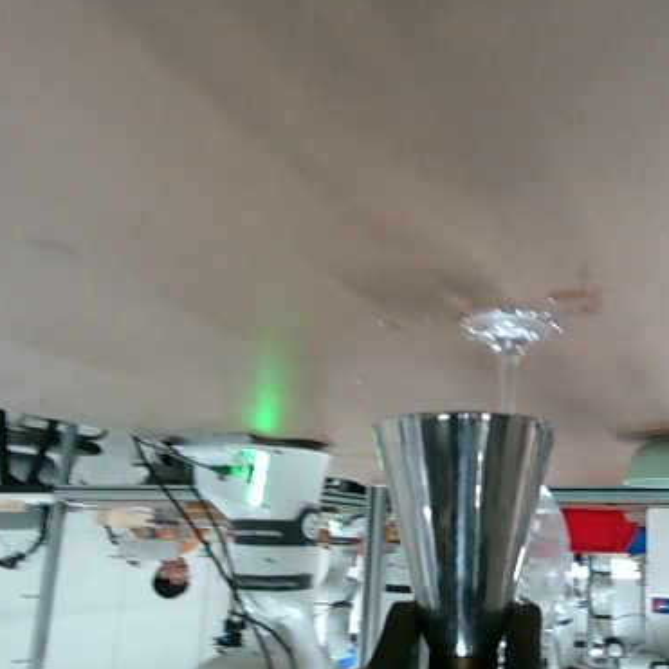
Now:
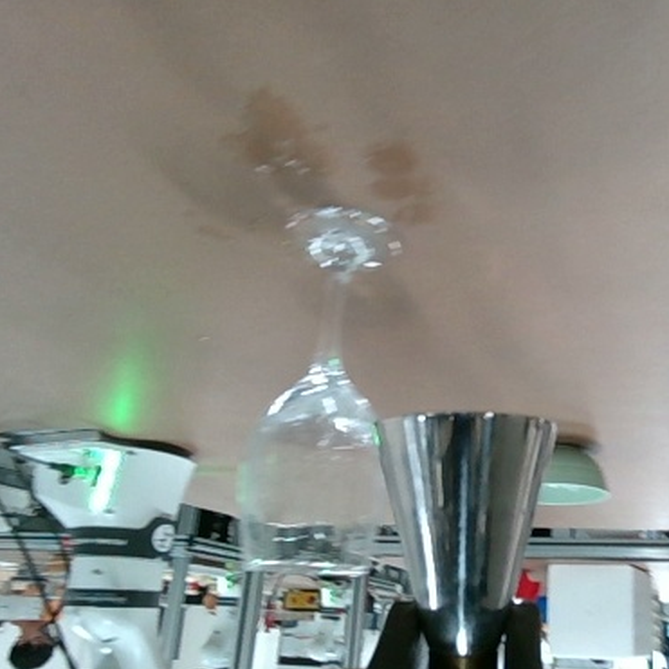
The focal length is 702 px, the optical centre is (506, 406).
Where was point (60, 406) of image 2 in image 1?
[221, 422]
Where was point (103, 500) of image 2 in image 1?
[259, 496]
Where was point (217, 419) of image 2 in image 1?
[358, 426]
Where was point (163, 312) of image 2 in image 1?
[330, 369]
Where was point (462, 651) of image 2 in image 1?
moved
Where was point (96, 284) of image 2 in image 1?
[277, 355]
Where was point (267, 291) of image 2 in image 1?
[429, 355]
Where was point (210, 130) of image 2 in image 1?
[408, 271]
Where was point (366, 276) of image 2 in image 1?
[525, 345]
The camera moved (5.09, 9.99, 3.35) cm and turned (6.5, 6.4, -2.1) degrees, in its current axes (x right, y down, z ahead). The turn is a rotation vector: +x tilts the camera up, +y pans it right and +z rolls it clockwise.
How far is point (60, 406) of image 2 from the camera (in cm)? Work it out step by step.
In image 1: (221, 422)
Lens distortion: small
With the camera's turn undone = (221, 422) rotated by (-6.5, -6.4, 2.1) degrees = (120, 493)
Disparity in y = 493 − 406 = 87 px
Pixels from centre = 493 − 406 = 87 px
Depth = (focal length × move down − pixels from centre × move ahead) ÷ disparity = (702 × 9.99 − 87 × 3.35) ÷ 87 = (7012.98 − 291.45) ÷ 87 = 6721.53 ÷ 87 = 77.3 cm
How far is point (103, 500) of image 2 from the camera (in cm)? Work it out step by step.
In image 1: (259, 496)
Lens distortion: small
With the camera's turn undone = (259, 496) rotated by (-6.5, -6.4, 2.1) degrees = (155, 574)
Disparity in y = 574 − 500 = 74 px
Pixels from centre = 574 − 406 = 168 px
Depth = (focal length × move down − pixels from centre × move ahead) ÷ disparity = (702 × 9.99 − 168 × 3.35) ÷ 74 = (7012.98 − 562.8) ÷ 74 = 6450.18 ÷ 74 = 87.2 cm
